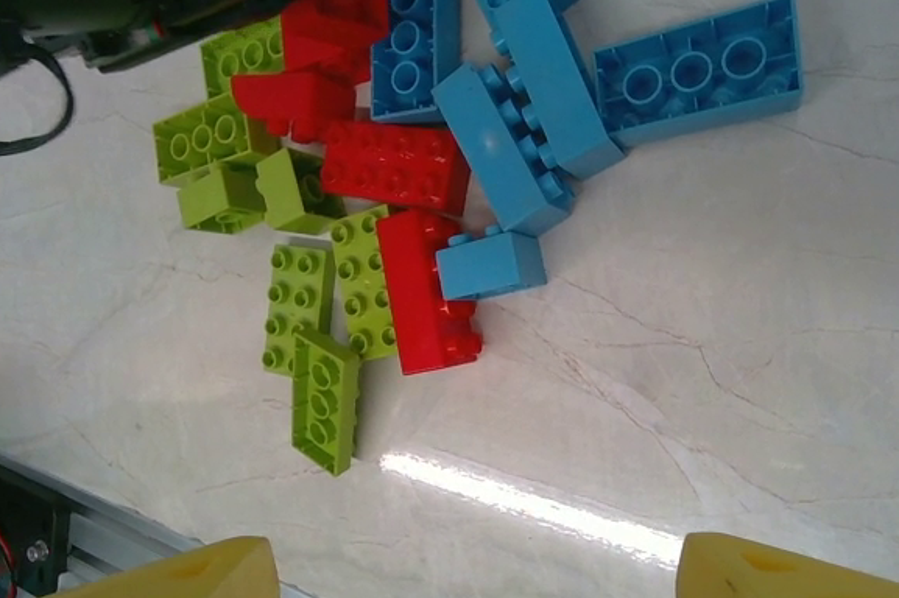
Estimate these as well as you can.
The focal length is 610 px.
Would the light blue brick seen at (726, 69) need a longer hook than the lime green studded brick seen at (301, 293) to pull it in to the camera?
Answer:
no
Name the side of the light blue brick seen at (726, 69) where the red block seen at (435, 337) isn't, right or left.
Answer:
right
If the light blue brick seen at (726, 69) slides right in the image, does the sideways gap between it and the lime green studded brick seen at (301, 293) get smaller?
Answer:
no
